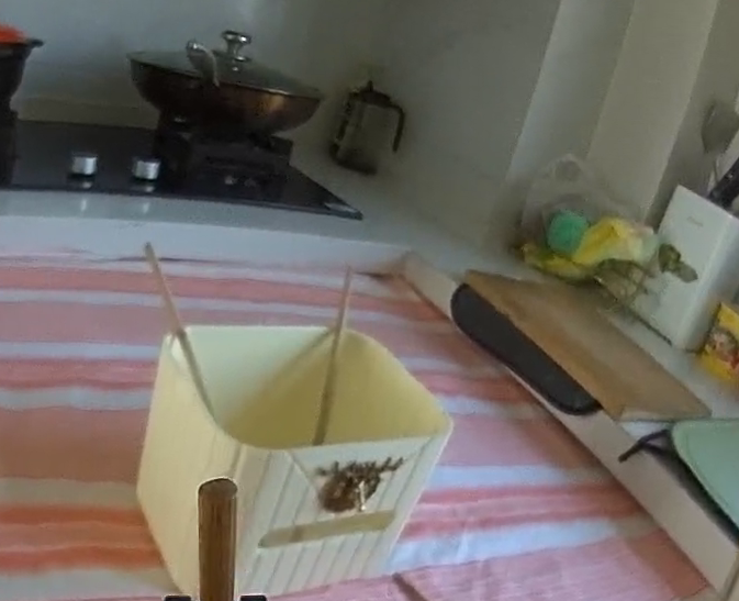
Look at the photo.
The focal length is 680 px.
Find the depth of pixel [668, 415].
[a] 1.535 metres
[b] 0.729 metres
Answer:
[b] 0.729 metres
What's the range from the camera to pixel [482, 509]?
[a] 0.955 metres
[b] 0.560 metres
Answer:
[b] 0.560 metres
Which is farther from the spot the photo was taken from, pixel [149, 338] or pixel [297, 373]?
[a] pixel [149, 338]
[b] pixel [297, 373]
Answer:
[a] pixel [149, 338]
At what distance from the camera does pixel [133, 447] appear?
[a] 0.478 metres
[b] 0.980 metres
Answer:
[a] 0.478 metres
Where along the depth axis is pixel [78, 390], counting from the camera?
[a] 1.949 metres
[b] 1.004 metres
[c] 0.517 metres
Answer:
[c] 0.517 metres
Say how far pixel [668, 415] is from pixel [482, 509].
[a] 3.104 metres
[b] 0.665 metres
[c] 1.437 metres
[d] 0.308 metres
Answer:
[d] 0.308 metres
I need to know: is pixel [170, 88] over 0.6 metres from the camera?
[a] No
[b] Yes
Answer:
[b] Yes
